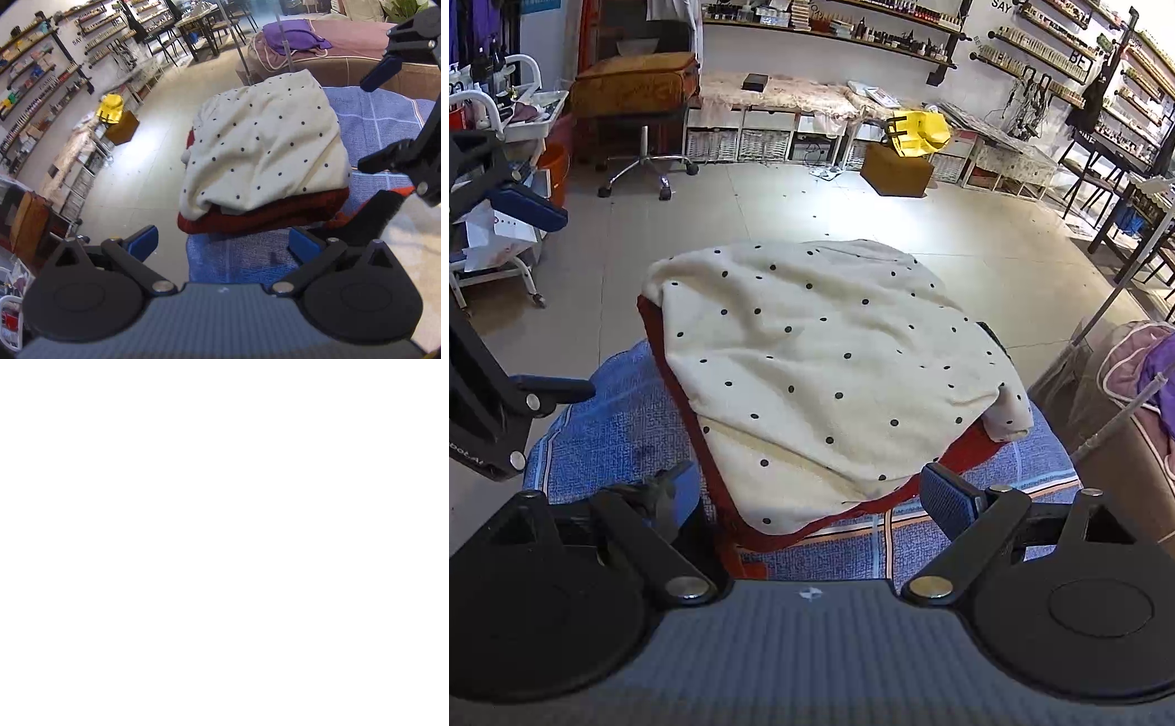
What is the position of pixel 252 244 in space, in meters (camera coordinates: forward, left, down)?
(0.365, -0.056, 0.122)

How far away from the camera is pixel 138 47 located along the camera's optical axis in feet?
8.986

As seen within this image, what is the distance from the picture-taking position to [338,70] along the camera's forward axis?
685 millimetres

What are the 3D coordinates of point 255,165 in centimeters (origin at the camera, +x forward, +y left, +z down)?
(27.4, -4.4, -1.6)

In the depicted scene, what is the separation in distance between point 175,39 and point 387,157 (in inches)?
147.54

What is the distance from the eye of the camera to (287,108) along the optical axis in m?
0.279

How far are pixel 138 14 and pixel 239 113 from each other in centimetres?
393.0

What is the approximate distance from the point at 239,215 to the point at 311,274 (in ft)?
0.715

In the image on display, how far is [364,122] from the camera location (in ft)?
1.412

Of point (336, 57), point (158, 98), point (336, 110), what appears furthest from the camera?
point (158, 98)

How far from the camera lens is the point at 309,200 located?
247 mm

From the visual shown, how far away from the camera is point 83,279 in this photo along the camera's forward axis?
0.053m

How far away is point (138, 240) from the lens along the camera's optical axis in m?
0.105

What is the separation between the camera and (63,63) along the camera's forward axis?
1.561m

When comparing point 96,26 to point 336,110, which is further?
point 96,26

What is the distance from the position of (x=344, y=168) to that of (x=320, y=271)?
0.212 metres

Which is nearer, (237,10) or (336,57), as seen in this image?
(336,57)

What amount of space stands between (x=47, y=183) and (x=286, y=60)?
2.143 m

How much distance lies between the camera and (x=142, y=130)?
2.132 m

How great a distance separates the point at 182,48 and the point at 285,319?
169.19 inches

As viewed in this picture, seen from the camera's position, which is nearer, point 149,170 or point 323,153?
point 323,153

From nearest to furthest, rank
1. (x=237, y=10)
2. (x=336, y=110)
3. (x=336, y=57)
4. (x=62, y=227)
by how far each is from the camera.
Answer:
(x=336, y=110), (x=336, y=57), (x=62, y=227), (x=237, y=10)

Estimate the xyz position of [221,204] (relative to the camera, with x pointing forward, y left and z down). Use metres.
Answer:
(0.265, 0.001, 0.034)
